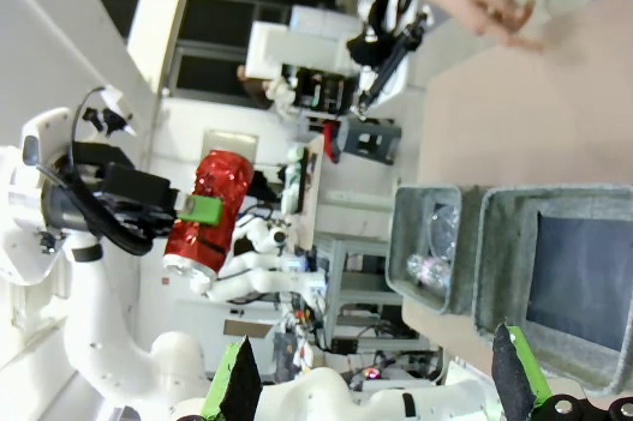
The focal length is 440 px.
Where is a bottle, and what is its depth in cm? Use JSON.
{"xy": [430, 270], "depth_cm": 83.8}
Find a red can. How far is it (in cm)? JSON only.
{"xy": [196, 248], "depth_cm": 37.3}
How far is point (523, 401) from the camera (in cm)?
10.8
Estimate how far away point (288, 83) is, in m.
4.659
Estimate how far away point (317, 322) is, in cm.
232.0
